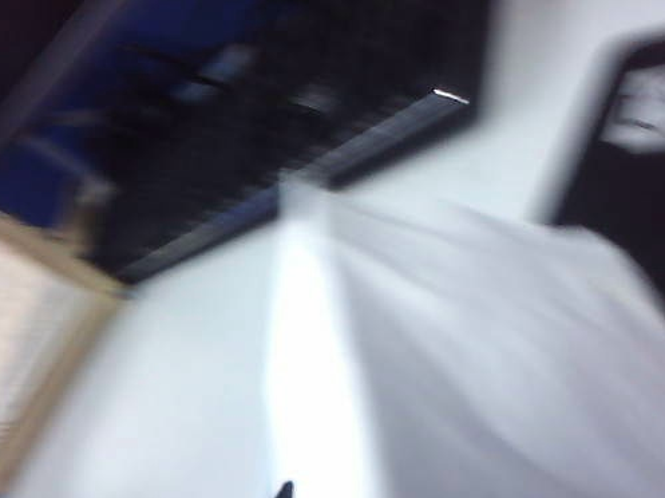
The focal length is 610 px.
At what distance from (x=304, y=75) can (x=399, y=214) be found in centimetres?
11.9

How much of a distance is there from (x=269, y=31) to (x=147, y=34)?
0.186 metres

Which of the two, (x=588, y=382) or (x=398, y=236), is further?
(x=398, y=236)

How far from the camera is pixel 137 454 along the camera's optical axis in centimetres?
36.1

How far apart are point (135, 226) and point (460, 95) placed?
303 millimetres

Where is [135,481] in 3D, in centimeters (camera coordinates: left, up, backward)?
(10.9, -12.9, -34.4)

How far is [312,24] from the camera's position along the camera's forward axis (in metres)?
0.378

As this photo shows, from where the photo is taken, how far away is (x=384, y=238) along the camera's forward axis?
29.1 cm

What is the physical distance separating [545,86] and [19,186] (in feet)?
2.345

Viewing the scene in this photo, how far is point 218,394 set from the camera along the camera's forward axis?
330 millimetres

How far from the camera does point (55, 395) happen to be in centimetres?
49.6

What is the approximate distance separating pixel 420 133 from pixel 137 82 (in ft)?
1.199

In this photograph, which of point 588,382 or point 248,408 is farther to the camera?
point 248,408

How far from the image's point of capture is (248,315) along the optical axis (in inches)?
13.88

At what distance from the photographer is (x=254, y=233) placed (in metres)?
0.405

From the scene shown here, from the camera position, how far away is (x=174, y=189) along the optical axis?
1.471 feet

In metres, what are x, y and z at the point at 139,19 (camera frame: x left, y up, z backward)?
(0.172, 0.206, -0.558)

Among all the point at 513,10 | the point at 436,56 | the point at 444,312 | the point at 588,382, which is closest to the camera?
the point at 588,382

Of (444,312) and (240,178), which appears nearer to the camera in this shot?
(444,312)

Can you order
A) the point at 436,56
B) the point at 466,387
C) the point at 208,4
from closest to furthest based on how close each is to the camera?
the point at 466,387 < the point at 436,56 < the point at 208,4

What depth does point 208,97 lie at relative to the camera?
477 mm

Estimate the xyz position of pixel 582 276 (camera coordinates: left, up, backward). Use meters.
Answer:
(-0.085, -0.009, -0.204)

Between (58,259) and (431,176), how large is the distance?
33.9 centimetres
